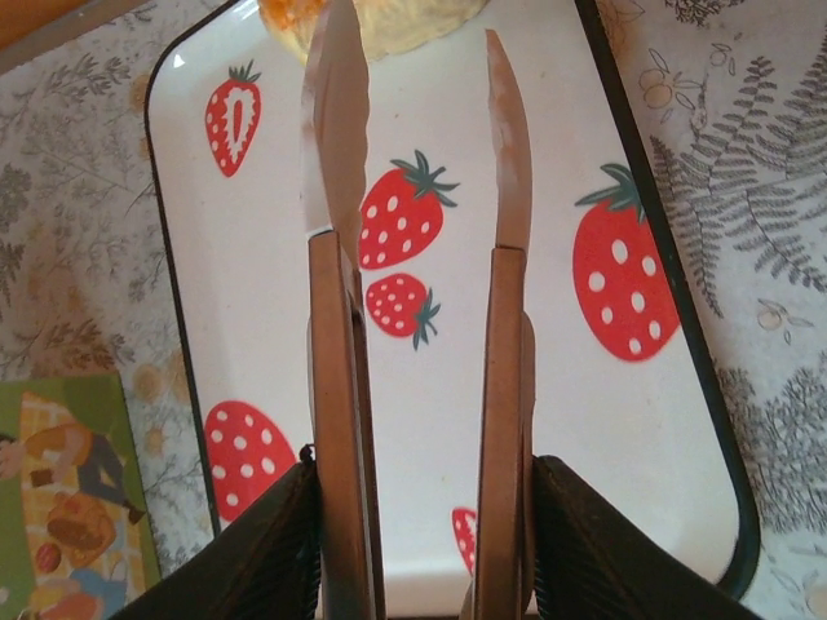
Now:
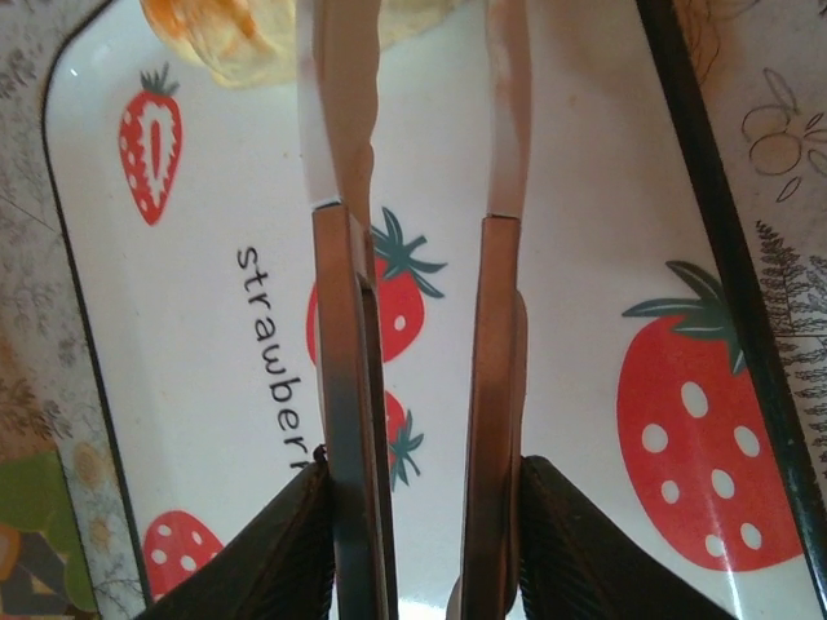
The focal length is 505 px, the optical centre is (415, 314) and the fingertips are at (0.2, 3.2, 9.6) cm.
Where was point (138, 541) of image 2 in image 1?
[201, 422]
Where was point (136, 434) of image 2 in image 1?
[203, 339]
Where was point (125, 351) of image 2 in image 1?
[200, 276]
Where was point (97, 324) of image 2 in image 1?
[178, 259]
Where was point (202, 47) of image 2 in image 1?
[302, 35]
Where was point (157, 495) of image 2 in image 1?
[217, 387]
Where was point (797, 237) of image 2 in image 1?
[673, 142]
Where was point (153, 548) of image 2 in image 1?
[212, 429]
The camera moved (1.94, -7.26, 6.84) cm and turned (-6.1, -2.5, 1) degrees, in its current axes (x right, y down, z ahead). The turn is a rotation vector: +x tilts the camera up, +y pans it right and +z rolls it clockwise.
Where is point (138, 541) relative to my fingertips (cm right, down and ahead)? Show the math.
Match in image 1: (201, 422)
Lens distortion: small
Without the rotation = (201, 422) rotated by (6.1, 2.5, -1) degrees = (231, 369)
Parallax in y = 369 - 541 = -172 px
Pixels from centre = 369 - 314 = 55 px
Depth = (focal length · move down - pixels from centre · move ahead) / parallax = (505 · (-7.26) - 55 · 6.84) / (-172) = (-3666.3 - 376.2) / (-172) = -4042.5 / (-172) = 23.5 cm
Right of the camera ≈ -13.1 cm
Down from the camera ≈ 10.7 cm
Offset = (right, down, depth) - fingertips = (-13.1, 10.7, 23.5) - (0.2, 3.2, 9.6) = (-13.3, 7.5, 13.9) cm
Would the fingertips close on that exact spot? no
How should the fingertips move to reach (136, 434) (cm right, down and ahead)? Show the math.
Match in image 1: (203, 339)
Lens distortion: small
Without the rotation = (203, 339) rotated by (6.1, 2.5, -1) degrees = (228, 289)
Parallax in y = 289 - 434 = -145 px
Pixels from centre = 289 - 314 = -25 px
Depth = (focal length · move down - pixels from centre · move ahead) / parallax = (505 · (-7.26) - (-25) · 6.84) / (-145) = (-3666.3 - (-171)) / (-145) = -3495.3 / (-145) = 24.1 cm
Right of the camera ≈ -13.5 cm
Down from the camera ≈ 5.8 cm
Offset = (right, down, depth) - fingertips = (-13.5, 5.8, 24.1) - (0.2, 3.2, 9.6) = (-13.7, 2.6, 14.5) cm
Would the fingertips close on that exact spot? no
